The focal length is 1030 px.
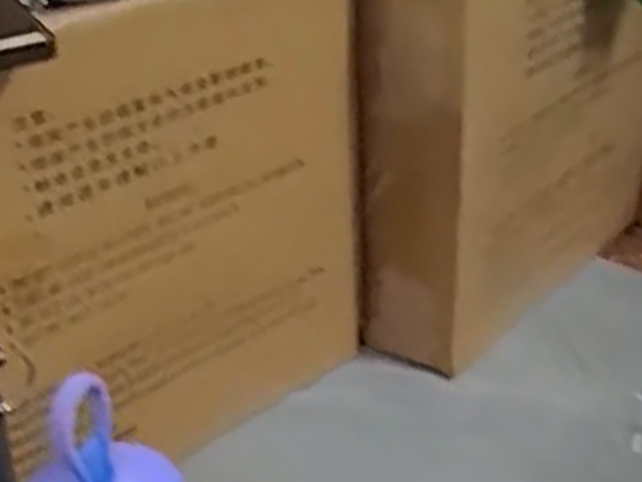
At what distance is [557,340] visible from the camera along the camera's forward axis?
0.718m

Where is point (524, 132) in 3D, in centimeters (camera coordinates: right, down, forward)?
(12.4, -6.7, 65.3)

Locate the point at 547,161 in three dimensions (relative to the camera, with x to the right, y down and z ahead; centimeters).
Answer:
(14.7, -5.3, 70.1)

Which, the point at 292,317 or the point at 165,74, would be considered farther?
the point at 292,317

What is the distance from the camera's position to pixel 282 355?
65.1cm

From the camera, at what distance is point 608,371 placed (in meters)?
0.690

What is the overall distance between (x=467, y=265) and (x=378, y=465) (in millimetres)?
137

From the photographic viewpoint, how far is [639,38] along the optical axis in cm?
75.9

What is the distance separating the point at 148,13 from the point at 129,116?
52 millimetres

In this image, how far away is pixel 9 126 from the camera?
18.06 inches

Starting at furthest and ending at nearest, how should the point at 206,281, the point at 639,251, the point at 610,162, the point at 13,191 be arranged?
1. the point at 639,251
2. the point at 610,162
3. the point at 206,281
4. the point at 13,191

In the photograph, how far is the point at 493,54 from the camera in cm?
59.9

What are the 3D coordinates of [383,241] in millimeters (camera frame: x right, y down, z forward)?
(40, 0, 676)

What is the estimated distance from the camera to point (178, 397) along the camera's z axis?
60.2 cm

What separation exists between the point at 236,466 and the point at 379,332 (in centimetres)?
15.7

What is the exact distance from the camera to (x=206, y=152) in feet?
1.818

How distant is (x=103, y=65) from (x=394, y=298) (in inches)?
11.28

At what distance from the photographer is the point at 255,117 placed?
0.570 metres

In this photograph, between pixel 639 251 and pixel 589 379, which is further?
pixel 639 251

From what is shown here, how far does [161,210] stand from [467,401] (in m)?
0.244

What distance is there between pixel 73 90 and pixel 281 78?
0.134 m

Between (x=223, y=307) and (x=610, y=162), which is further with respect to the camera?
(x=610, y=162)

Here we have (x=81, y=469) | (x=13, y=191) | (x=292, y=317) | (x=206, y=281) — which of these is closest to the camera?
(x=81, y=469)
